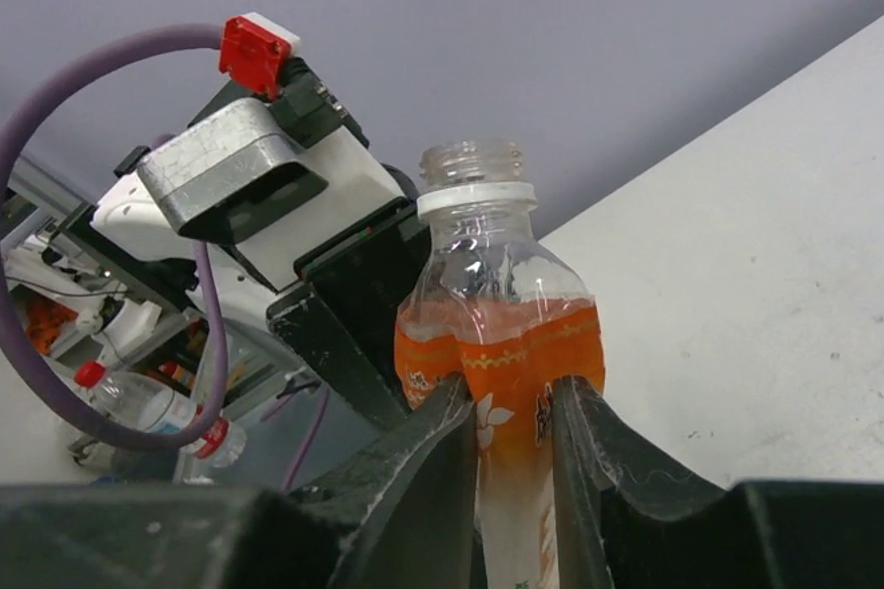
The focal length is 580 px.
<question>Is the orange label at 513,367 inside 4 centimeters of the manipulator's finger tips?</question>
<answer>Yep</answer>
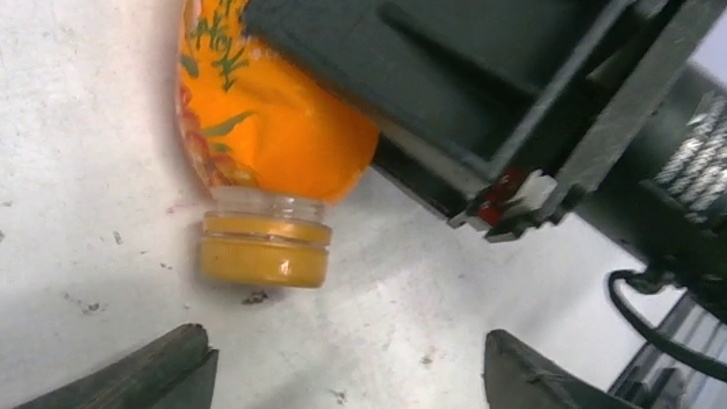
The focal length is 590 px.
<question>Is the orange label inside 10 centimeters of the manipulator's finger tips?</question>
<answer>Yep</answer>
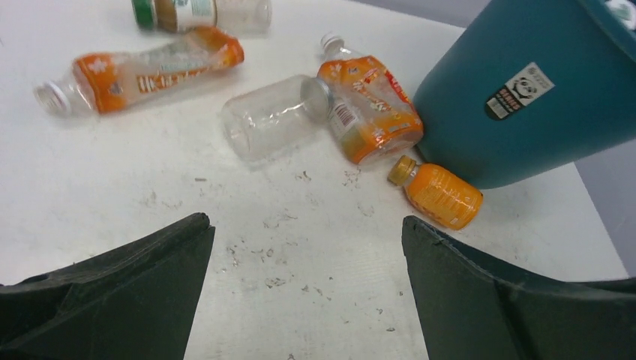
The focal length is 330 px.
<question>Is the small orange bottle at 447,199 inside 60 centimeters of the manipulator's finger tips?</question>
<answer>Yep</answer>
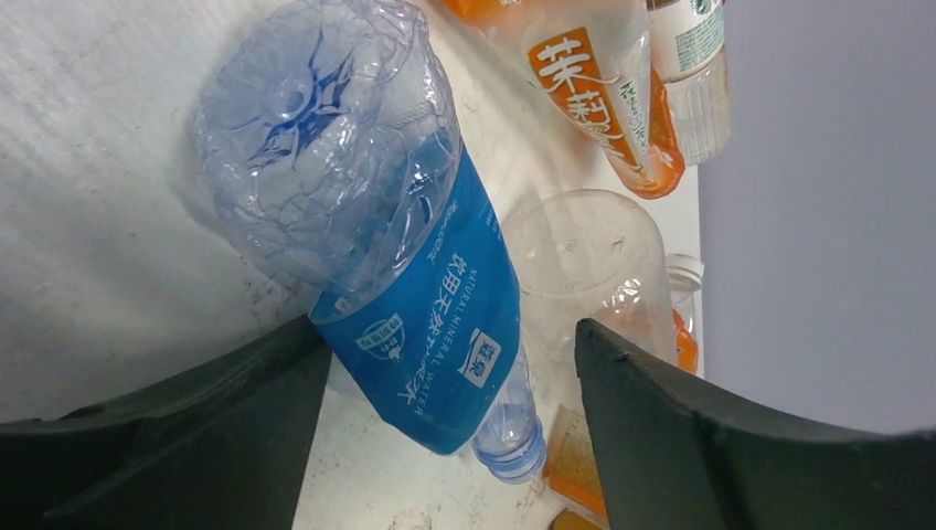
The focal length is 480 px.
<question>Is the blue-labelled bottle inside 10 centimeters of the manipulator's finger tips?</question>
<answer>Yep</answer>
